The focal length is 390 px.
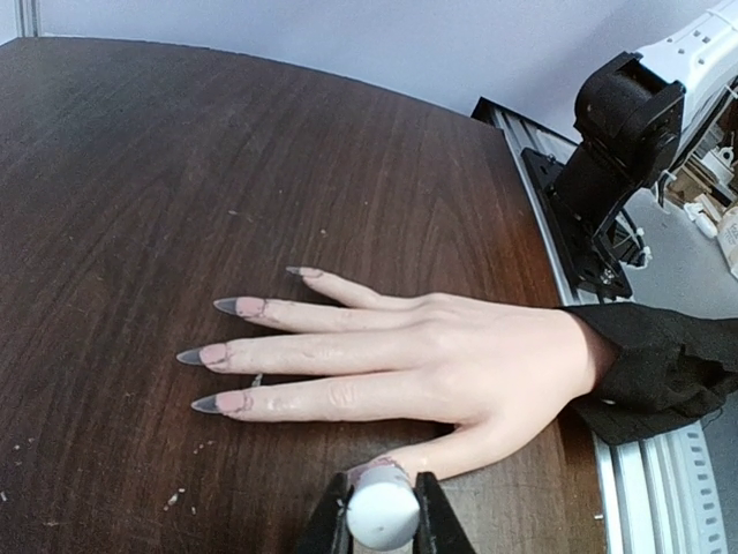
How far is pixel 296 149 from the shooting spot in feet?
0.90

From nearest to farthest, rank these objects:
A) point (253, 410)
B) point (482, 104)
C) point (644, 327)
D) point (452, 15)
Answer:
point (253, 410) → point (644, 327) → point (452, 15) → point (482, 104)

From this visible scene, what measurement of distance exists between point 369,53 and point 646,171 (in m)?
0.34

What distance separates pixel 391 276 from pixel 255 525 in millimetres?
147

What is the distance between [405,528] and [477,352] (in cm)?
10.0

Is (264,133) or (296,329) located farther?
(264,133)

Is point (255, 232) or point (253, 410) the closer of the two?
point (253, 410)

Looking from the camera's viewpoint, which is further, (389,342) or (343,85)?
(343,85)

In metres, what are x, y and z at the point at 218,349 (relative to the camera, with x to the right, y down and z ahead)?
(-0.062, 0.023, 0.139)

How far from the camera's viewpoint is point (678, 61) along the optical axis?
0.20m

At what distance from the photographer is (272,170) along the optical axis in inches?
9.84

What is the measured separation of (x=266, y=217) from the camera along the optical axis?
220 mm

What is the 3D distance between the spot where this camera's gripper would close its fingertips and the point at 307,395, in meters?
0.05

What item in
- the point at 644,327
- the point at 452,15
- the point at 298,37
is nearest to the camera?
the point at 644,327

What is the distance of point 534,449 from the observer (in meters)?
0.17

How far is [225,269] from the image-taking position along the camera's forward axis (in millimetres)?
188

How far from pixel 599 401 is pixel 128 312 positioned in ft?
0.81

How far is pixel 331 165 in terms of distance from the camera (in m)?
0.27

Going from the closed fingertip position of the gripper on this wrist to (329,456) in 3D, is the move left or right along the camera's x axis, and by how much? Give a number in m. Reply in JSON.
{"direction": "left", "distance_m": 0.021}

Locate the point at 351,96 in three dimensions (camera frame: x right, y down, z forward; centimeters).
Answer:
(-2.9, -19.7, 36.4)

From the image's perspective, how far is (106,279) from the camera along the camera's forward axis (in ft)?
0.53

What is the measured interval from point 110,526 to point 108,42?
0.51 meters

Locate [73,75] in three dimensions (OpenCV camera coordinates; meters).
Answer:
(-0.310, -0.216, 0.267)

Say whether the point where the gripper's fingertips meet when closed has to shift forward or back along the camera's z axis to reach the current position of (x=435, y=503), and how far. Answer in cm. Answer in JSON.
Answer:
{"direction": "back", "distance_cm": 2.0}

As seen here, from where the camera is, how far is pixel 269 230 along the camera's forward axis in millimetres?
214

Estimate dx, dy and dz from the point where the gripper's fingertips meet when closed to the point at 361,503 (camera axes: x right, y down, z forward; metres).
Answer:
(-0.005, -0.008, -0.020)

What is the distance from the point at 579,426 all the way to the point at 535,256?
0.442 ft
